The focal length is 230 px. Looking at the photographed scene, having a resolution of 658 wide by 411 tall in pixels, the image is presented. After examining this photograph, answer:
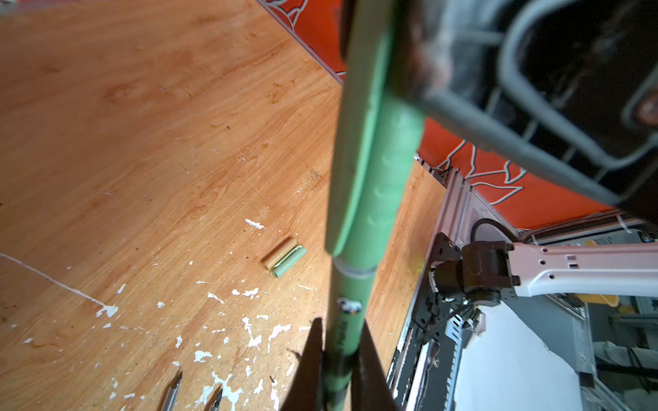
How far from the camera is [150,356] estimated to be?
250 millimetres

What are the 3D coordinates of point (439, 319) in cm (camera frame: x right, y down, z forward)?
(19.2, 20.8, 42.2)

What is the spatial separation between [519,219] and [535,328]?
25.7 cm

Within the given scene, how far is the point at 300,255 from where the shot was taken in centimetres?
35.2

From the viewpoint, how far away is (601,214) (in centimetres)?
52.8

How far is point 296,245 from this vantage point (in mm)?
365

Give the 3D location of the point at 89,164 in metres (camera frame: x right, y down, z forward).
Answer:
(-0.305, -0.038, 0.287)

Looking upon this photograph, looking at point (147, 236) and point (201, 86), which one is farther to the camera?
point (201, 86)

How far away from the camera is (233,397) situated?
0.877 ft

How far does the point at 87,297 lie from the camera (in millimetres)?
245

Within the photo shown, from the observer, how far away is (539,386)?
485 mm

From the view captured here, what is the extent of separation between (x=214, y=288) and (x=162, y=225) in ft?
0.334

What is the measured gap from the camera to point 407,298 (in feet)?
1.381

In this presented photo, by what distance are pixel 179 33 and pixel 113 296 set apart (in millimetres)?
408

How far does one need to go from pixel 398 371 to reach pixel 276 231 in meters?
0.284

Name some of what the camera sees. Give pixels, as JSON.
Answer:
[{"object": "dark green pen", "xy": [347, 320]}]

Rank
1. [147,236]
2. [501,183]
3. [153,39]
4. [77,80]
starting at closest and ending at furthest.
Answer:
[147,236]
[77,80]
[153,39]
[501,183]

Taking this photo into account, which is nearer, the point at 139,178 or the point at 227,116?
the point at 139,178
